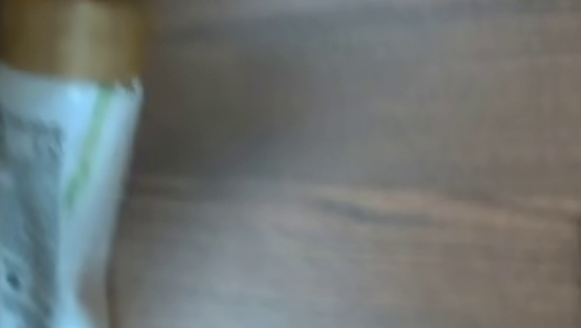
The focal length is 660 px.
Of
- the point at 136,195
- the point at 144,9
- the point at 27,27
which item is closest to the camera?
the point at 27,27

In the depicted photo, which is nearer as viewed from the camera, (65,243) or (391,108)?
(65,243)

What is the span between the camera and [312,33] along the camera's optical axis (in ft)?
0.836

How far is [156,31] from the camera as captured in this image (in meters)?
0.248

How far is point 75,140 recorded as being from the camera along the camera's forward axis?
0.679ft

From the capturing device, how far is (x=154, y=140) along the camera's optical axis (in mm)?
261

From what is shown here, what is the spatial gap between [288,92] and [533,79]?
0.325ft

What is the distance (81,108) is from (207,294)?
0.114m

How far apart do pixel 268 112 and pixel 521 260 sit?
13.3 cm

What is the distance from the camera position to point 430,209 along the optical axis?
0.284 meters

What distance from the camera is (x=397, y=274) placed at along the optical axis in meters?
0.293

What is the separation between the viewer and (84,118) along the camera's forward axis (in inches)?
8.10

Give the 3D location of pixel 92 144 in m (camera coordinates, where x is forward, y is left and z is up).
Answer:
(0.210, 0.064, 0.006)

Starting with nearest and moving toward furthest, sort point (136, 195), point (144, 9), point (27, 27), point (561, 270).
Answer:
point (27, 27)
point (144, 9)
point (136, 195)
point (561, 270)

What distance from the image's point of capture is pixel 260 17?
0.822 ft

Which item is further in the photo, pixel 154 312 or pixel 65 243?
pixel 154 312

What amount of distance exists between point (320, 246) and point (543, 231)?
0.325 ft

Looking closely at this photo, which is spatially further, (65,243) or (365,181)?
(365,181)

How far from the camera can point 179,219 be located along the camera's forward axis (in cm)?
27.3

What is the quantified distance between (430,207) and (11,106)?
17.1cm

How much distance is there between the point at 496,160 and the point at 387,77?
2.38 inches

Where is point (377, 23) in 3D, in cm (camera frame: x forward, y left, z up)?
(25.6, -3.3, 5.4)

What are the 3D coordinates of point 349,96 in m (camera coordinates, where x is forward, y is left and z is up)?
(0.264, -0.023, 0.027)
